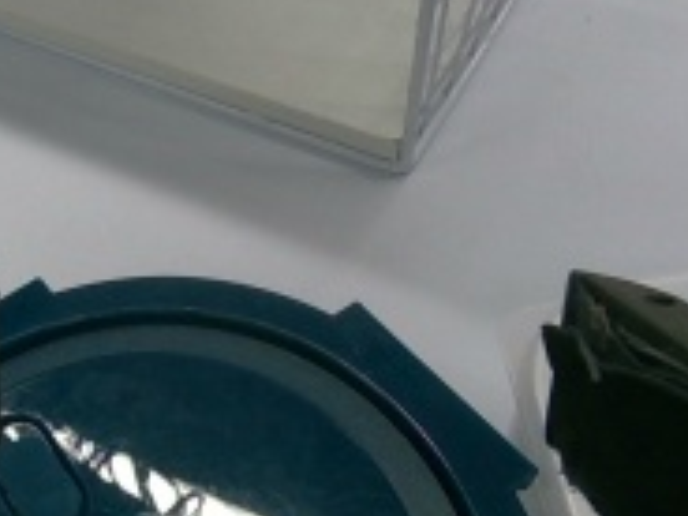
Input: Tell me the distance from the viewpoint to pixel (158, 327). A rough figure will do.
Output: Roughly 17 cm.
Input: Tell me the distance from the viewpoint to pixel (626, 117). A rough figure will do.
Output: Roughly 32 cm.
Input: Tell me the distance from the viewpoint to pixel (600, 487). A rough figure will do.
Output: Roughly 10 cm.
Input: Tell me the distance from the viewpoint to pixel (271, 114). A rough figure will do.
Output: Roughly 30 cm.
Input: Tell me the distance from the viewpoint to pixel (409, 248). A rough figure will do.
Output: Roughly 28 cm.
Input: Tell me the distance from the viewpoint to pixel (357, 278). A rough figure will do.
Output: Roughly 27 cm.
